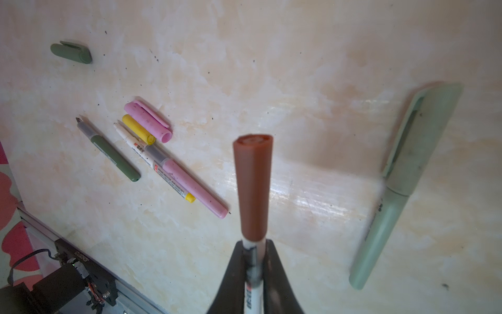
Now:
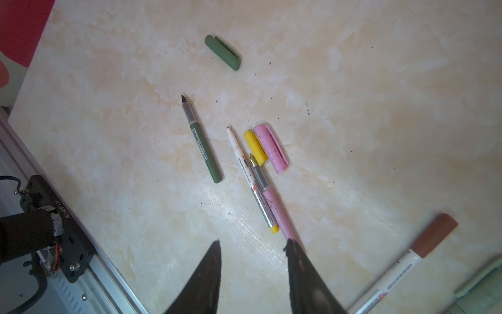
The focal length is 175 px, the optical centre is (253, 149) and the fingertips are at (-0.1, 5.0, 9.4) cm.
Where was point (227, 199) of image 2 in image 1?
[153, 190]
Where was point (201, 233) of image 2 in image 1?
[155, 230]
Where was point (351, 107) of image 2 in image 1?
[183, 20]
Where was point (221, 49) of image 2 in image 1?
[69, 50]
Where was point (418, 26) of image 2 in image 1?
out of view
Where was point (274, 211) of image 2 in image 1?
[178, 180]
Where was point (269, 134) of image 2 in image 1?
[139, 108]
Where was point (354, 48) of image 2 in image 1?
out of view
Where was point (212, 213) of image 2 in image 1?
[152, 209]
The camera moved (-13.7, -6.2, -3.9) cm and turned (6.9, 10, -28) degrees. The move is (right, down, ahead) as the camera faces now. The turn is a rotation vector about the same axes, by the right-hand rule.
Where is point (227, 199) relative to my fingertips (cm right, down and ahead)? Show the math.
Same point in image 1: (153, 190)
Lens distortion: small
Without the rotation = (153, 190) rotated by (-6.9, -10, 28) degrees = (91, 150)
Disparity in x = 91 - 227 = -136 px
Pixels from centre = 91 - 253 = -162 px
Depth = (focal length * move right - pixels from centre * move ahead) / disparity = (175 * (-13.7) - (-162) * (-3.9)) / (-136) = (-2397.5 - 631.8) / (-136) = -3029.3 / (-136) = 22.3 cm
Right of the camera: about -3.4 cm
Down from the camera: about 6.0 cm
From the fingertips = (right, down, depth) - fingertips = (-3.4, 6.0, 22.3) - (-0.1, 5.0, 9.4) = (-3.3, 1.0, 12.9) cm
Would closing now pinch that exact spot? no
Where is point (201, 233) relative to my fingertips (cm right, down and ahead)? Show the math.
Same point in image 1: (155, 230)
Lens distortion: small
Without the rotation = (155, 230) rotated by (-6.9, -10, 28) degrees = (65, 194)
Disparity in x = 65 - 201 = -136 px
Pixels from centre = 65 - 253 = -188 px
Depth = (focal length * move right - pixels from centre * move ahead) / disparity = (175 * (-13.7) - (-188) * (-3.9)) / (-136) = (-2397.5 - 733.2) / (-136) = -3130.7 / (-136) = 23.0 cm
Right of the camera: about -6.8 cm
Down from the camera: about 10.4 cm
From the fingertips = (right, down, depth) - fingertips = (-6.8, 10.4, 23.0) - (-0.1, 5.0, 9.4) = (-6.7, 5.4, 13.6) cm
Would closing now pinch that exact spot? no
